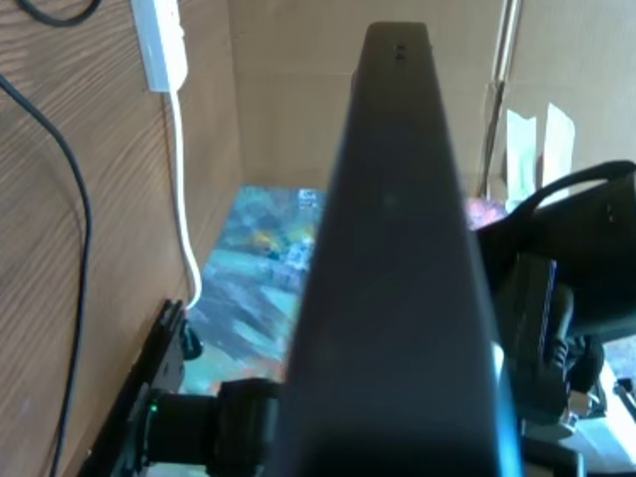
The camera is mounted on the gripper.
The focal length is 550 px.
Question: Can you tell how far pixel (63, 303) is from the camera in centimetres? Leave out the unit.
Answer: 43.5

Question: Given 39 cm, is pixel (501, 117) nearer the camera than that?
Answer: No

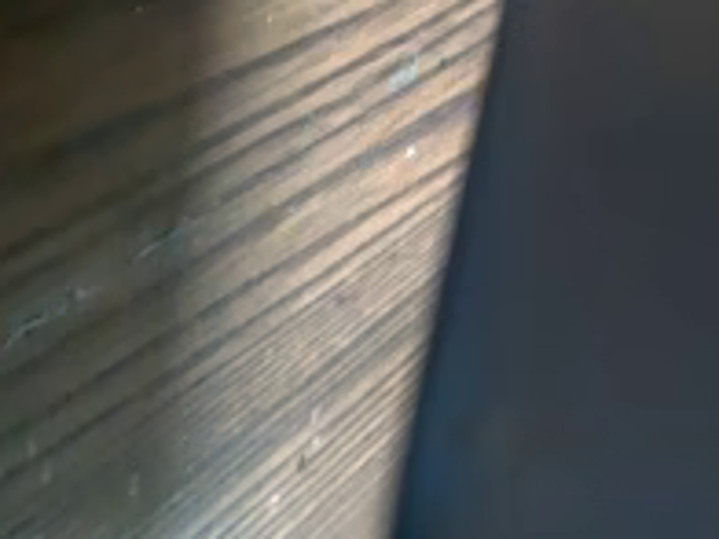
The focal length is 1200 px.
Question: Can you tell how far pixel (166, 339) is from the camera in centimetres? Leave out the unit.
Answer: 12.6

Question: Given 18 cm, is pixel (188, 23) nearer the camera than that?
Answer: Yes

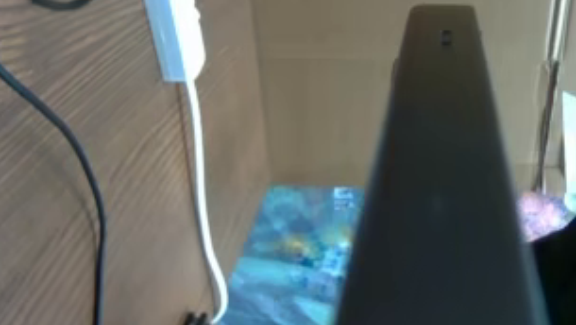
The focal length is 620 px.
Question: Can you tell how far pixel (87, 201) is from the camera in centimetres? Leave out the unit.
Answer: 46.6

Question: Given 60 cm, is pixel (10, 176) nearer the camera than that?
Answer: Yes

